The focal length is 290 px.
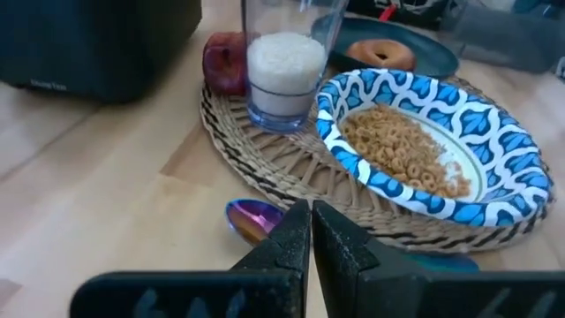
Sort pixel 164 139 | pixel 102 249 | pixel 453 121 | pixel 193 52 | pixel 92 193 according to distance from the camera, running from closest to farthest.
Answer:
pixel 102 249 < pixel 92 193 < pixel 164 139 < pixel 453 121 < pixel 193 52

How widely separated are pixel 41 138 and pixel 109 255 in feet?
0.434

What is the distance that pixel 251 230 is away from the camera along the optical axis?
0.176m

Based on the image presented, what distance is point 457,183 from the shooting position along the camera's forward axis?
0.246 meters

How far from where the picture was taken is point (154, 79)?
10.97 inches

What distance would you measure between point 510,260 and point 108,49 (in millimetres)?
350

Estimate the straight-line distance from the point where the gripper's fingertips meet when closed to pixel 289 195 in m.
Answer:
0.106

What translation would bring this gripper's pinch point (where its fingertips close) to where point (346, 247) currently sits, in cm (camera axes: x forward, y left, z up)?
(-4.2, -0.5, -0.1)

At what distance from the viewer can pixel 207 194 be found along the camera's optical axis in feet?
0.694

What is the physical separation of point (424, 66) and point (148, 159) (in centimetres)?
38.3

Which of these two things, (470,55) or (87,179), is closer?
(87,179)

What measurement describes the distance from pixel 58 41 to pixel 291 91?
7.24 inches

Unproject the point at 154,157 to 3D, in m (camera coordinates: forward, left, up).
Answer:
(0.231, 0.106, 0.003)

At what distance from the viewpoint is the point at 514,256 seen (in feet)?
0.694

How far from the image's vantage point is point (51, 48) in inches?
8.71

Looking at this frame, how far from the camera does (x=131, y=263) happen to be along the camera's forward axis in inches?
6.63

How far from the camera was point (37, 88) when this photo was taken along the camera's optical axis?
0.872 ft

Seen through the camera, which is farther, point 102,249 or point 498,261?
point 498,261

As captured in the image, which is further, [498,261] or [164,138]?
[164,138]

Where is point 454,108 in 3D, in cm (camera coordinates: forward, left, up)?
(28.5, -17.0, 5.4)

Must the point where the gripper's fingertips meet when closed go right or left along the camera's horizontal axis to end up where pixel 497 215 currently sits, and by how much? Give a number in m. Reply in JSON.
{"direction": "right", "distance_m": 0.120}

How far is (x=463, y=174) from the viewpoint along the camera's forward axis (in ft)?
0.841

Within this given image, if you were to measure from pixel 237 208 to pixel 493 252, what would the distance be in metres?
0.192

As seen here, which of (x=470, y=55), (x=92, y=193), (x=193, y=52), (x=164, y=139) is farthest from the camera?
(x=470, y=55)

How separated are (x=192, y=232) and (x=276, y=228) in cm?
12.7

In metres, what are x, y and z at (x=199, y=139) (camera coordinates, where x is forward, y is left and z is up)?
(0.254, 0.076, 0.020)

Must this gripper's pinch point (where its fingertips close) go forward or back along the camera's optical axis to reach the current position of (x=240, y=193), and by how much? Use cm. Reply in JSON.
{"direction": "forward", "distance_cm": 10.7}
